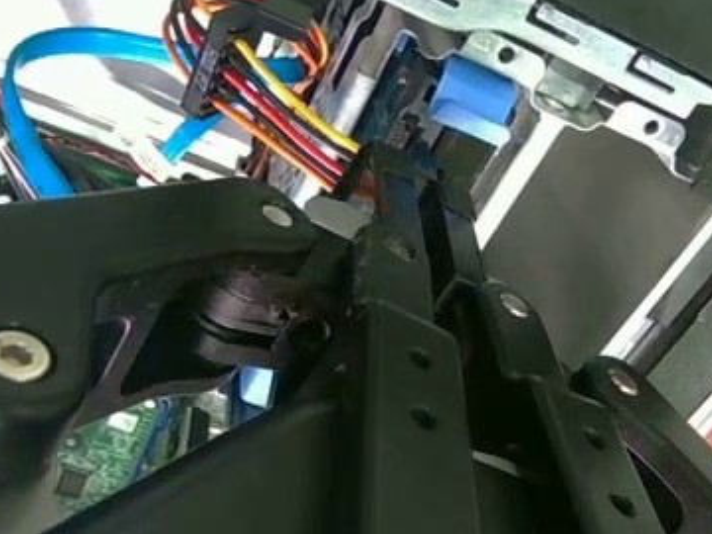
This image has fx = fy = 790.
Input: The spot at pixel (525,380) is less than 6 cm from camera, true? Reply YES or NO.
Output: NO
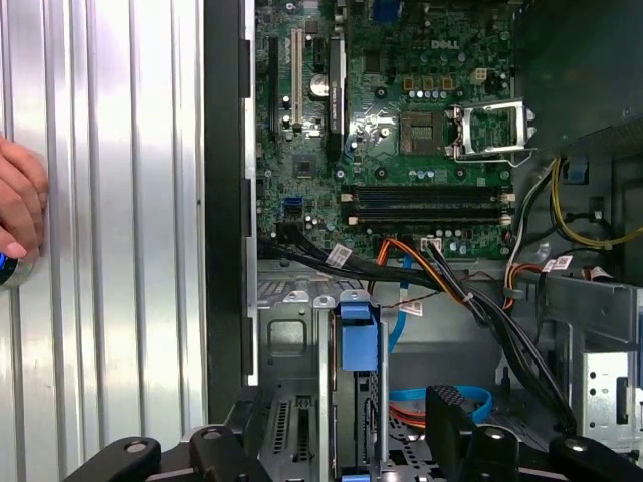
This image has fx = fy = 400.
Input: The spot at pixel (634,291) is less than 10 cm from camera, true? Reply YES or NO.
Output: NO
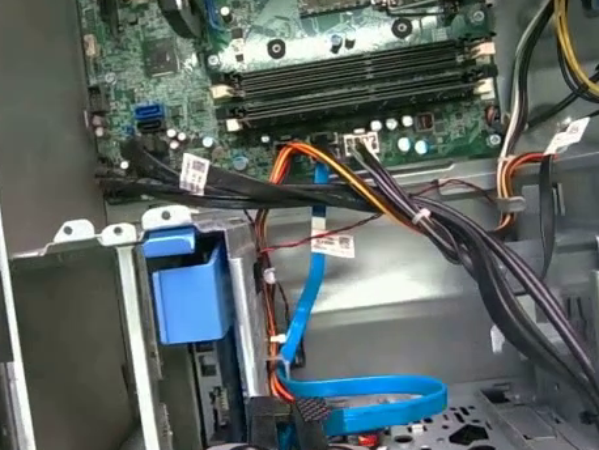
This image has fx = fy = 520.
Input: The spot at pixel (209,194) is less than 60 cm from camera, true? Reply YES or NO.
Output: YES
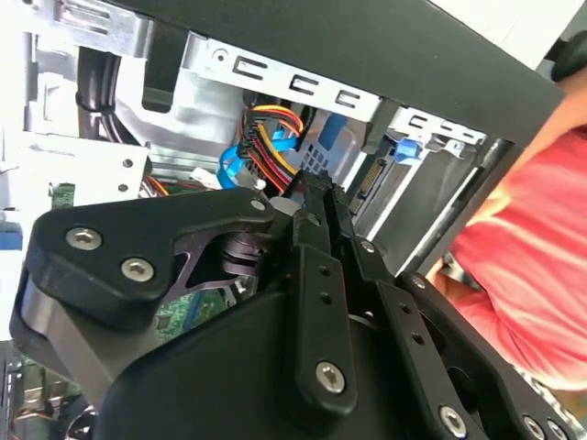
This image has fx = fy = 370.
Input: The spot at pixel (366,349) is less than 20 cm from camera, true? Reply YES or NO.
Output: YES
